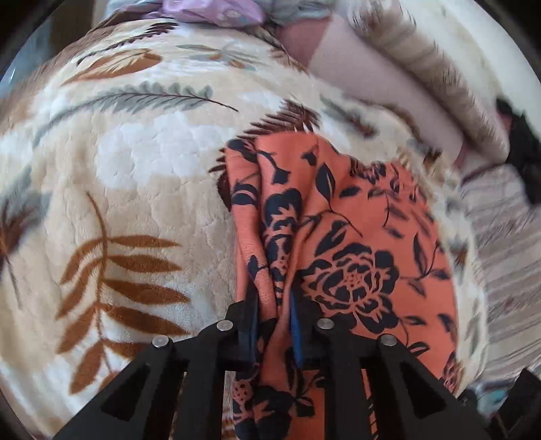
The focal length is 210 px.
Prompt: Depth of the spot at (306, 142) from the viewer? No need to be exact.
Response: About 14 cm from the camera.

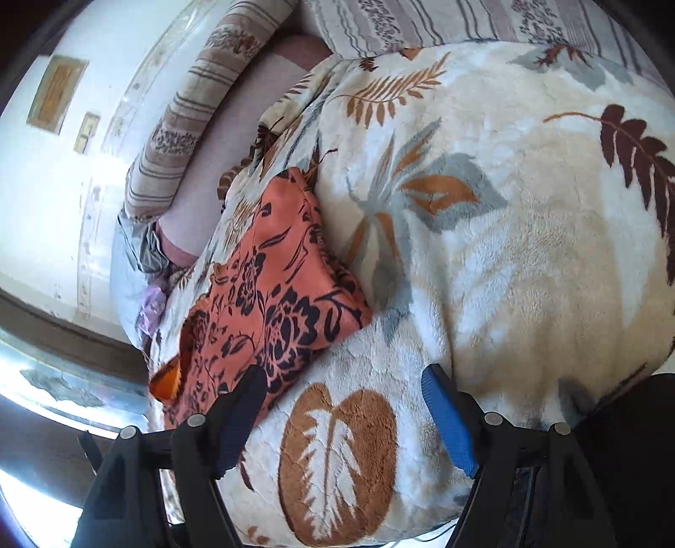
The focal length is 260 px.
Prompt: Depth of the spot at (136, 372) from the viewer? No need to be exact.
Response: About 110 cm from the camera.

